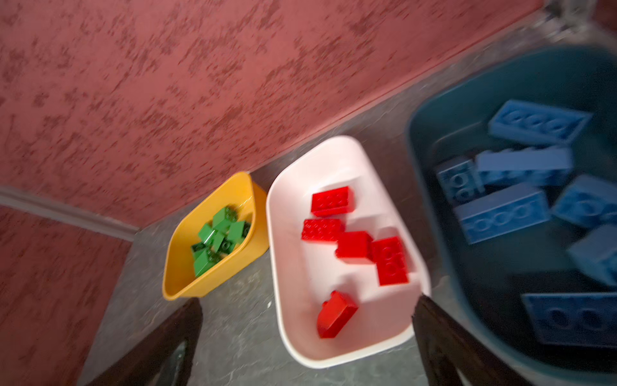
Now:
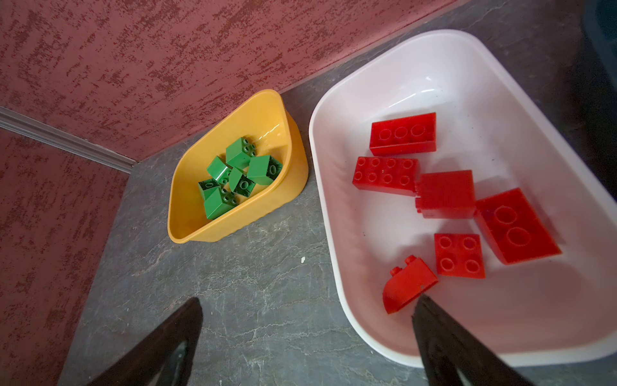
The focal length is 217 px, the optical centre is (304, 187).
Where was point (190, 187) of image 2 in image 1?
[183, 250]
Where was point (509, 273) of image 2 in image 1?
[397, 297]
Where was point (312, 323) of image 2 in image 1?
[275, 358]
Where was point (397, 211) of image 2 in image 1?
[330, 259]
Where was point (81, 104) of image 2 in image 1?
[98, 187]
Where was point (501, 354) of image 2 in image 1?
[364, 348]
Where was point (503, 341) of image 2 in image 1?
[371, 342]
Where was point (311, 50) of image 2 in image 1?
[276, 138]
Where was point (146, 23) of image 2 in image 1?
[154, 132]
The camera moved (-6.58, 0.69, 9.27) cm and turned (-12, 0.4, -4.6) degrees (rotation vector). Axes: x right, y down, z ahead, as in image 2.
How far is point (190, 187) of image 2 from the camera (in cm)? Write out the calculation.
In image 1: (183, 250)
Lens distortion: small
Without the rotation = (183, 250) rotated by (12, -0.4, 4.6) degrees = (182, 194)
Parallax in x = 182 − 190 = -8 px, too small to triangulate
Depth by eye ≈ 39.7 cm
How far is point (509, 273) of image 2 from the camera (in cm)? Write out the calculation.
In image 1: (397, 297)
Lens distortion: small, but non-square pixels can throw off triangulation
Depth by eye ≈ 16.9 cm
